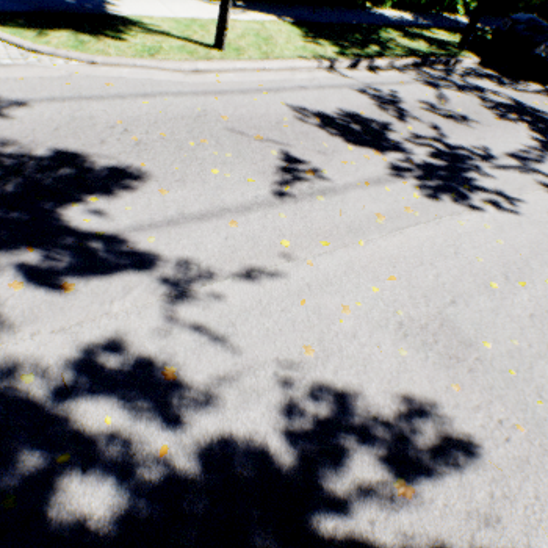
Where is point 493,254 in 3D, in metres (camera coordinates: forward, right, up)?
(6.17, 2.71, 0.26)

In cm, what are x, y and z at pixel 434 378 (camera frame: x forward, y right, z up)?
(457, 144, -92)

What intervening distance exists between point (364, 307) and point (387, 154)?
11.1 ft

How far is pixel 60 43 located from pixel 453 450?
7.54m

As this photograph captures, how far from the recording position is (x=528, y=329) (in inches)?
209

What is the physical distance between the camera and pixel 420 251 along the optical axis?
5.87 metres

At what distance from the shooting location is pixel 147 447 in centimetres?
353

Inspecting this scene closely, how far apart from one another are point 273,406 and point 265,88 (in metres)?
5.90

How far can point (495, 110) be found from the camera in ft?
32.6

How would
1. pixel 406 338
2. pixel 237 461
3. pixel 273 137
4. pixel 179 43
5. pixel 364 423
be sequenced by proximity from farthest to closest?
pixel 179 43 > pixel 273 137 > pixel 406 338 > pixel 364 423 > pixel 237 461

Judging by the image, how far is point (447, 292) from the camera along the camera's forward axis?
546 cm

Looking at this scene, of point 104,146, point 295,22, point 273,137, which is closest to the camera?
point 104,146

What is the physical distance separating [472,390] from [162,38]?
24.3 feet

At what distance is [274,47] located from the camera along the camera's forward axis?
9342 mm

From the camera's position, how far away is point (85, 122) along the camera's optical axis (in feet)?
20.2

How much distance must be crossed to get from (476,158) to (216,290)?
5.51m

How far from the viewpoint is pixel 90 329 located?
13.3ft

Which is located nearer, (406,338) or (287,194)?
(406,338)

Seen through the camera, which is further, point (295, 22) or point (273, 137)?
point (295, 22)

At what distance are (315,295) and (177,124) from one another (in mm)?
3280

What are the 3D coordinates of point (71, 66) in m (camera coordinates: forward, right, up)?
(7.10, -2.96, 3.04)

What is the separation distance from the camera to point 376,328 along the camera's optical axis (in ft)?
15.9

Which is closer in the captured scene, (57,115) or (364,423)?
(364,423)
